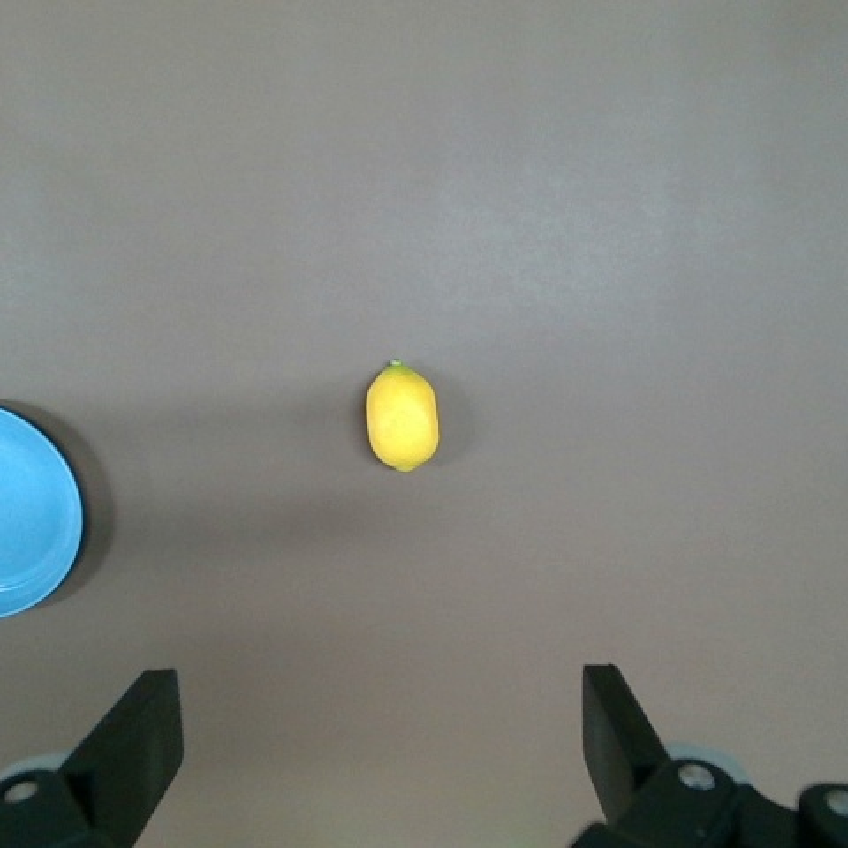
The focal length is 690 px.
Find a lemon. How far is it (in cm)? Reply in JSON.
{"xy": [401, 416], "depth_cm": 55.2}
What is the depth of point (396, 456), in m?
0.565
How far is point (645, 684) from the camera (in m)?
0.653
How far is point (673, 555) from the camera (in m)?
0.632
